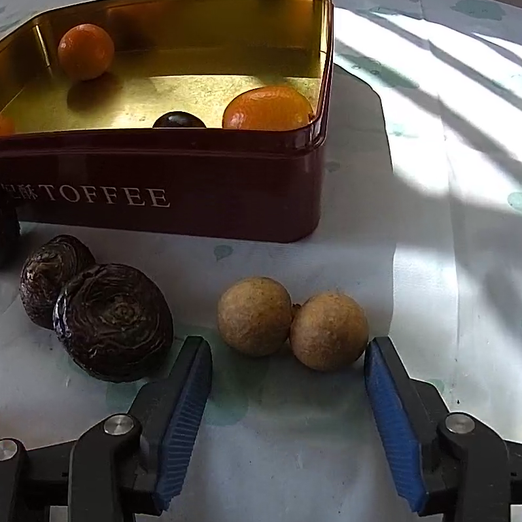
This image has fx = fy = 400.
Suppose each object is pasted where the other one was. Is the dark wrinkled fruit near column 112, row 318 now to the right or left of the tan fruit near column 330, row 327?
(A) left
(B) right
(B)
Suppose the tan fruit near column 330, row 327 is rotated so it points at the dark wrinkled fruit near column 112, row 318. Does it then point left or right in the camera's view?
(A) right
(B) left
(B)
